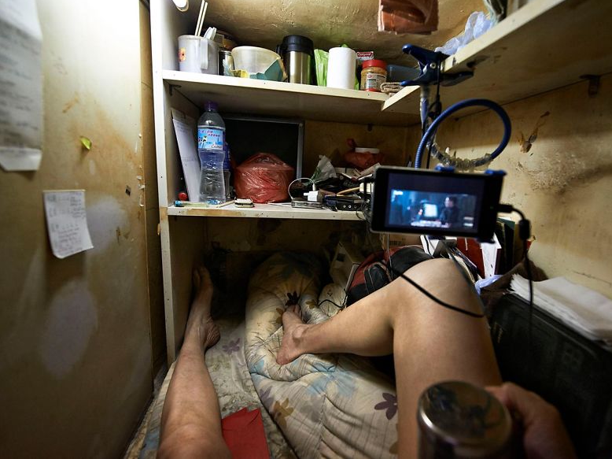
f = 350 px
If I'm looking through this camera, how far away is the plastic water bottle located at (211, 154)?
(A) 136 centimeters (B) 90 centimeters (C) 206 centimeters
(B)

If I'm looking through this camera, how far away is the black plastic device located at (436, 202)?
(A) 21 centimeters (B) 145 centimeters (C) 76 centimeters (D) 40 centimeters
(D)

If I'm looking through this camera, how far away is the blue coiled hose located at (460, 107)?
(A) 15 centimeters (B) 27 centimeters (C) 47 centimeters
(C)

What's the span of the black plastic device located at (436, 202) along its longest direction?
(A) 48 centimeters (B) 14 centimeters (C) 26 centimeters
(B)

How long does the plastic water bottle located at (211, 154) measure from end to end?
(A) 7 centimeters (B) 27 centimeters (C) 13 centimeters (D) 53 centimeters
(B)

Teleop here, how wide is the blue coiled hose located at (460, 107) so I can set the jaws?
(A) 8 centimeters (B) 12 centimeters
(B)

